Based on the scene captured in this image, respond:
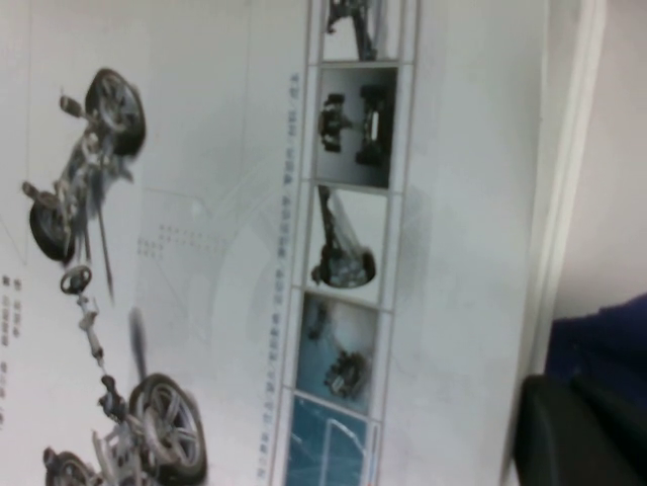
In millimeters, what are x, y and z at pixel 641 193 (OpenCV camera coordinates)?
(60, -12, 116)

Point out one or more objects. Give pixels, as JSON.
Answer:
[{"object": "cover", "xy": [222, 253]}]

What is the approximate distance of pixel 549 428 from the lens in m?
0.096

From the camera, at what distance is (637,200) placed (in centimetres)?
11.7

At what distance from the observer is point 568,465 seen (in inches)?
3.32

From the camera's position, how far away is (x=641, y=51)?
11.4 cm

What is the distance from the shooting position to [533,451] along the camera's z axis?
107mm

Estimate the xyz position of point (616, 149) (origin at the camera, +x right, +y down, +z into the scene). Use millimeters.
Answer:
(56, -20, 117)

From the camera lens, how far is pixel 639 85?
11.4 cm

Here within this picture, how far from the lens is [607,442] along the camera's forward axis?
0.089 metres

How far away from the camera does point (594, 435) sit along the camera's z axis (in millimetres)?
91
